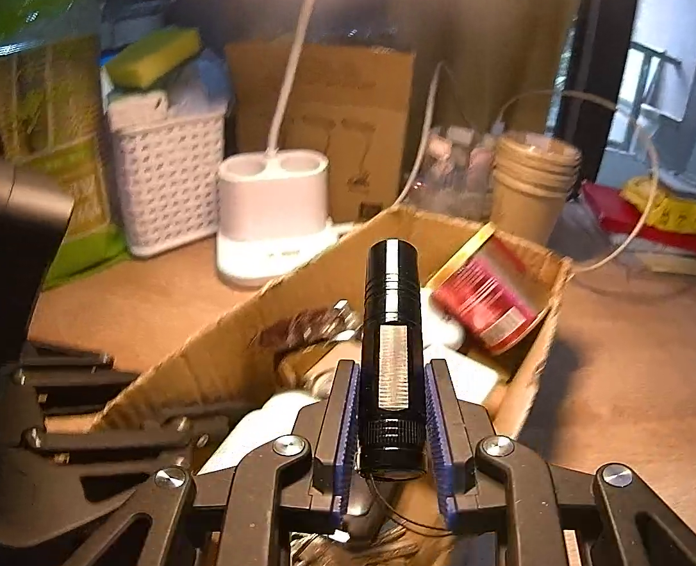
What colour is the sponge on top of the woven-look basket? Yellow-green
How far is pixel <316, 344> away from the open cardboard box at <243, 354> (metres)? 0.041 m
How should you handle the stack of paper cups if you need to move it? Grip it gently to avoid crushing the cups.
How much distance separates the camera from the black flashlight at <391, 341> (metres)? 0.120 m
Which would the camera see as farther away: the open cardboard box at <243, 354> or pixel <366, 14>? pixel <366, 14>
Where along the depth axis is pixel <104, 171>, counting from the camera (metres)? 0.275 m
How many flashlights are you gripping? One
